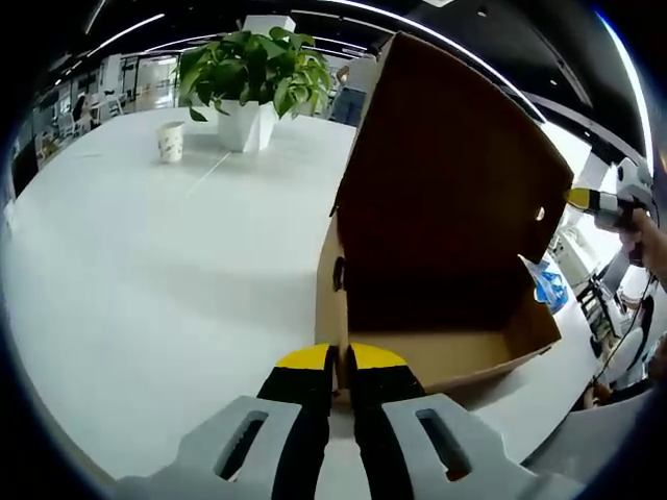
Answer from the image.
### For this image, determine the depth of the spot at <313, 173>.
43.9 cm.

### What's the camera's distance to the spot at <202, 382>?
13.2 cm.

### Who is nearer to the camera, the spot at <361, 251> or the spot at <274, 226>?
The spot at <361, 251>.

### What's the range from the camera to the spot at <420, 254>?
22.9 cm.

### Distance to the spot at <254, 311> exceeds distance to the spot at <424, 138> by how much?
4.7 cm.

